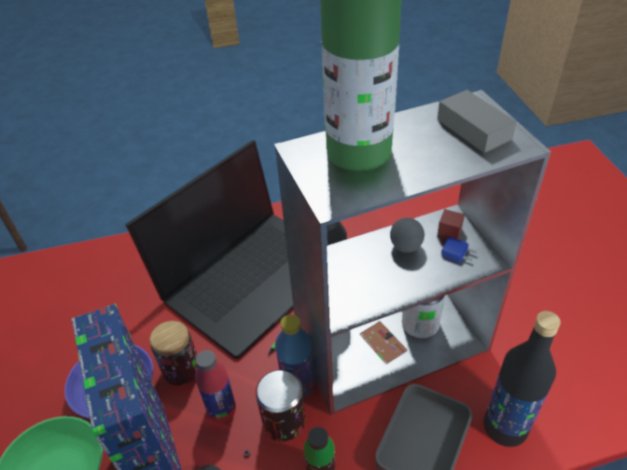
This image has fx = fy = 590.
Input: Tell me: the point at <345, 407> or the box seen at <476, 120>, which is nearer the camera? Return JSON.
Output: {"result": "box seen at <476, 120>"}
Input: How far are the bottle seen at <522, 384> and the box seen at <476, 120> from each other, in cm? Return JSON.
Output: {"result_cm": 38.1}
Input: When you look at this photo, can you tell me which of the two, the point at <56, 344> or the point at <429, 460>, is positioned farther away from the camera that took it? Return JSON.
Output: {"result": "point at <56, 344>"}
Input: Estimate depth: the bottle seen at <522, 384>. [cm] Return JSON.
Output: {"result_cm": 82.9}
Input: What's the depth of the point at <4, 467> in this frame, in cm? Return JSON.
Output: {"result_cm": 95.0}
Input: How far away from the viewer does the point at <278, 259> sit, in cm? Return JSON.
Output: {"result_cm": 126.1}
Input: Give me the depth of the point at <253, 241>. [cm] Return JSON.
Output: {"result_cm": 130.0}
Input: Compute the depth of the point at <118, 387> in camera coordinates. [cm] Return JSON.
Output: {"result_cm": 73.1}
